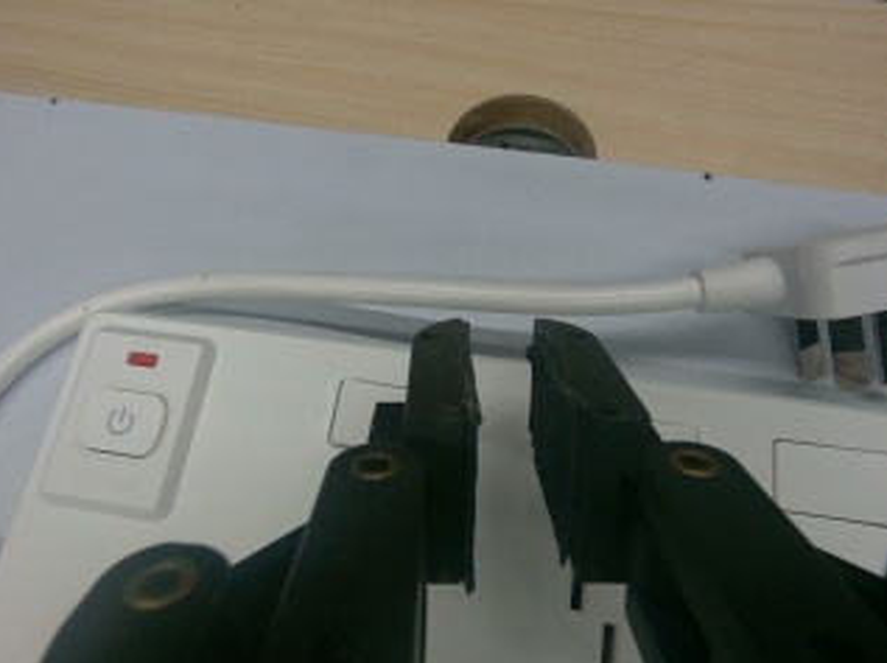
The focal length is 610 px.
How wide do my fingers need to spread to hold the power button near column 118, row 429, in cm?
1.3

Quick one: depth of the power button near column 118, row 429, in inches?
4.9

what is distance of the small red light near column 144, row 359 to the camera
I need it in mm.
131

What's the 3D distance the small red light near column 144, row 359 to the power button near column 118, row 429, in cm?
1.5

